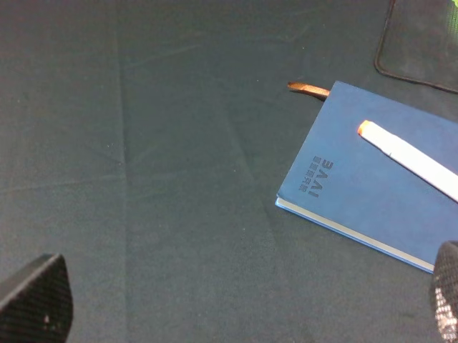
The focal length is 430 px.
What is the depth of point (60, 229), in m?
0.379
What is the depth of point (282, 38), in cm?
50.2
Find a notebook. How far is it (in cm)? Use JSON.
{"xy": [342, 185], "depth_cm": 38.2}
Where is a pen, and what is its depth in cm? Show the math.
Location: (396, 148)
Endpoints: (406, 167), (418, 149)
Span in pixels = √((418 - 406)² + (167 - 149)²) = 22 px
Actual span ≈ 1.9 cm
Distance from the camera = focal length · actual span / span in pixels = 430 · 1.9 / 22 = 37.1 cm
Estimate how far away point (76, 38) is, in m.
0.501
